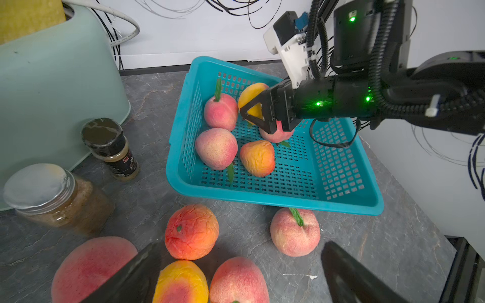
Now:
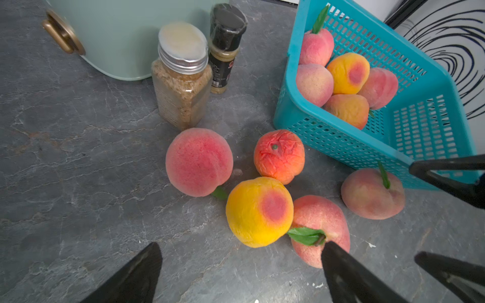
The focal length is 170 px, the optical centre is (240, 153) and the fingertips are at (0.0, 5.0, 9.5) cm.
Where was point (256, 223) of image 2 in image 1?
out of view
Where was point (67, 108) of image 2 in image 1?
out of view
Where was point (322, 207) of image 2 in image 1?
[232, 277]
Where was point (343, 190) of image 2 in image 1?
[271, 234]
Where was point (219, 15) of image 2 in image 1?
[87, 135]
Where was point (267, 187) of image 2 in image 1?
[169, 281]
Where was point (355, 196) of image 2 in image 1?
[277, 241]
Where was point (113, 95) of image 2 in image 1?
[3, 224]
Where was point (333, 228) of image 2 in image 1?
[244, 297]
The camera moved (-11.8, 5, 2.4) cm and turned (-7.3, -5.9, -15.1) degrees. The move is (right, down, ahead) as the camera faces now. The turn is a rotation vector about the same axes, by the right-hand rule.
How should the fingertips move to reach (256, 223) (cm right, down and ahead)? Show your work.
Same point in image 1: out of view, so can't triangulate
Depth by eye ≈ 17.0 cm
Right of the camera ≈ 1.5 cm
Down from the camera ≈ 6.6 cm
Offset = (right, down, depth) − fingertips = (1.5, 6.6, 17.0) − (0.0, 5.0, 9.5) = (1.5, 1.6, 7.5) cm
Between the fingers? no
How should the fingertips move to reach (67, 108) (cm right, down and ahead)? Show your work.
Same point in image 1: out of view, so can't triangulate
Depth by eye ≈ 20.5 cm
Right of the camera ≈ -21.0 cm
Down from the camera ≈ -5.1 cm
Offset = (right, down, depth) − fingertips = (-21.0, -5.1, 20.5) − (0.0, 5.0, 9.5) = (-21.0, -10.1, 11.0) cm
Between the fingers? no
